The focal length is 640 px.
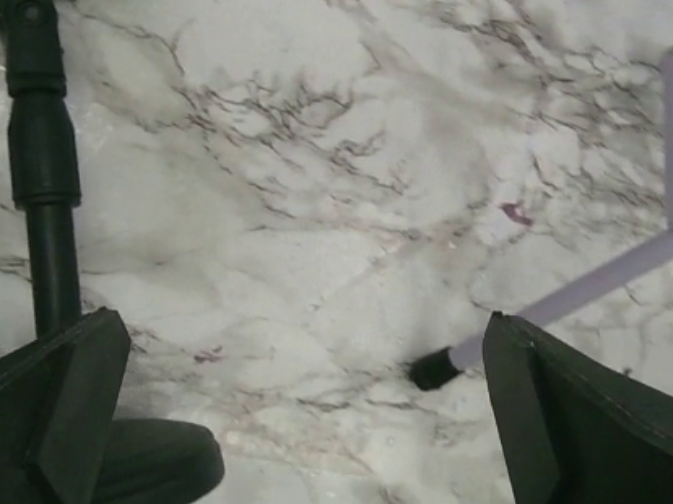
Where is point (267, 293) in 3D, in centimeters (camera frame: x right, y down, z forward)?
(-3.5, 2.1, 32.4)

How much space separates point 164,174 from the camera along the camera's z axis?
30.0 cm

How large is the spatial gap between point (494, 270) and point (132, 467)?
0.816 ft

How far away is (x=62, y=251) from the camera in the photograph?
0.779 feet

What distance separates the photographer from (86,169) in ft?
0.936

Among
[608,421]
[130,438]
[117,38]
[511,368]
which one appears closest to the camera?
[608,421]

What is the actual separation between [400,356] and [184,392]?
12.2 centimetres

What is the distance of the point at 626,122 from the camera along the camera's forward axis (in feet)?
1.406

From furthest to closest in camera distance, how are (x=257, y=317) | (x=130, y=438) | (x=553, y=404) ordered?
(x=257, y=317)
(x=130, y=438)
(x=553, y=404)

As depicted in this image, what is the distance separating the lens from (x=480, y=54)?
0.375 meters

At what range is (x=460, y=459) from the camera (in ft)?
1.247

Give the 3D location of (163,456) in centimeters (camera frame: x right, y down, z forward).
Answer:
(-5.9, 6.9, 21.6)

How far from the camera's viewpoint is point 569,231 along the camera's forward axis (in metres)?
0.410

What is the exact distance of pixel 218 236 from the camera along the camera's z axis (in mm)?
312

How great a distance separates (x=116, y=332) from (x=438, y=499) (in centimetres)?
28.1

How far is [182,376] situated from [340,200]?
12.0cm

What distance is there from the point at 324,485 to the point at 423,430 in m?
0.066

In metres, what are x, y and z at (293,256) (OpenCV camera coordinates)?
(-0.022, 0.002, 0.329)

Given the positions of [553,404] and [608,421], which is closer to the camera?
[608,421]

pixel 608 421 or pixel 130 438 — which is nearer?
pixel 608 421

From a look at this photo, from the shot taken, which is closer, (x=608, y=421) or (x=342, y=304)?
(x=608, y=421)

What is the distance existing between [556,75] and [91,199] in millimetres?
287

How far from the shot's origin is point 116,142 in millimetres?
290
